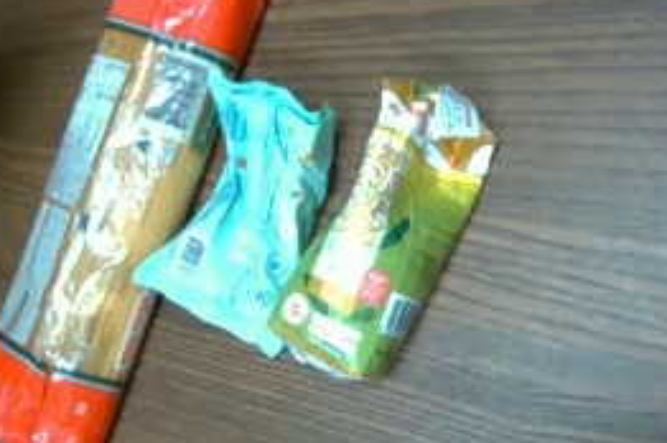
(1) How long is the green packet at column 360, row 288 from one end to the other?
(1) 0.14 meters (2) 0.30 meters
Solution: 1
